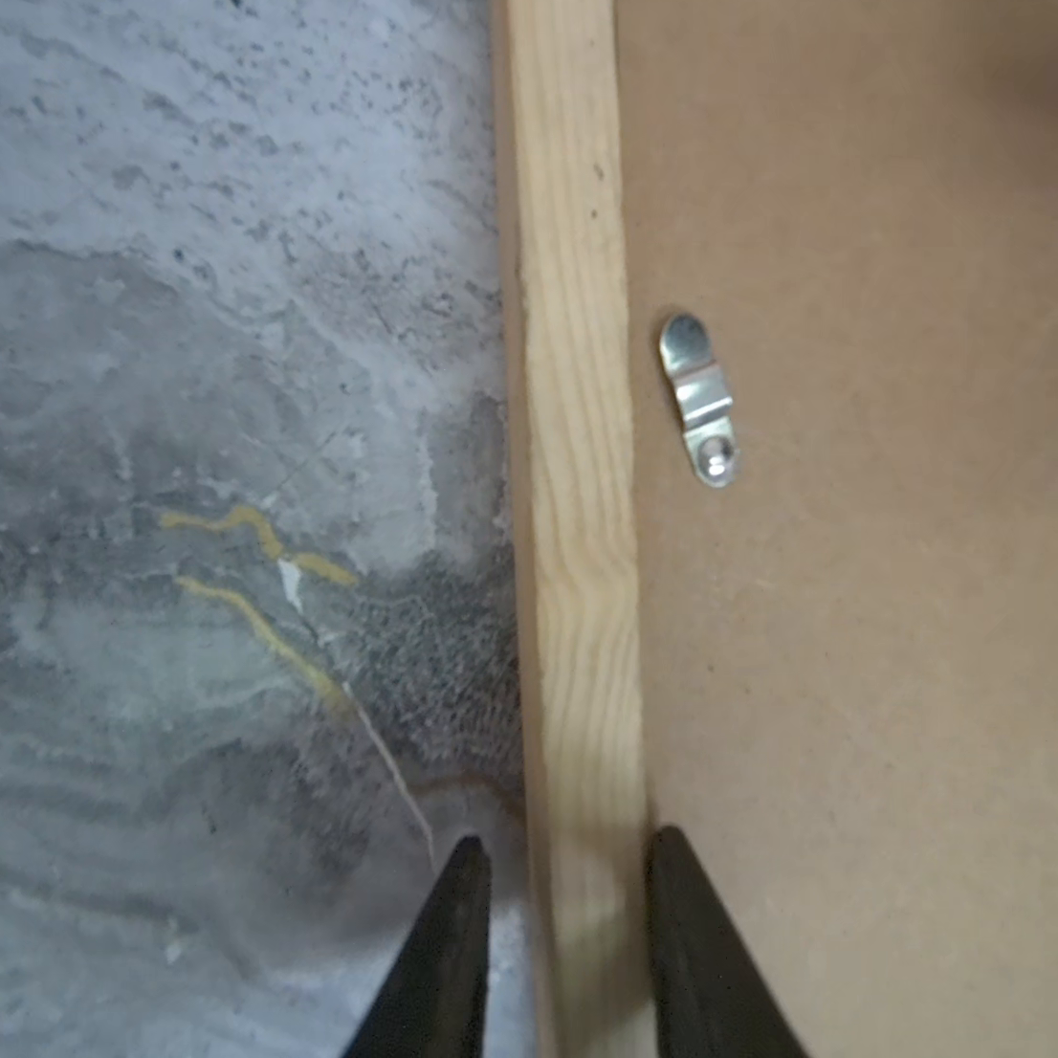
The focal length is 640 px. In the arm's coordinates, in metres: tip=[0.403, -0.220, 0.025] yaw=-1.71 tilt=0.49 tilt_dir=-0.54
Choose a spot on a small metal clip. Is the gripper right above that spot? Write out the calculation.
Small metal clip: at (703, 398)
Going straight down, the gripper lands at: (560, 875)
Gap right in the picture ≈ 0.024 m
Gap up in the picture ≈ 0.066 m
Picture right, in the arm's axes = (cos(yaw), sin(yaw)) = (cos(-1.71), sin(-1.71)) = (-0.139, -0.990)
Picture up, in the arm's axes = (-sin(yaw), cos(yaw)) = (0.990, -0.139)
Move = gap right × picture right + gap up × picture up = 0.024 × (-0.139, -0.990) + 0.066 × (0.990, -0.139) = (0.062, -0.033) m
Goal = tip + move = (0.403, -0.220) + (0.062, -0.033) = (0.465, -0.253) m
Distance to move = √(0.062² + (-0.033)²) = 0.070 m
Lined up (within 0.02 m)? 0.070 ≥ 0.02, so no
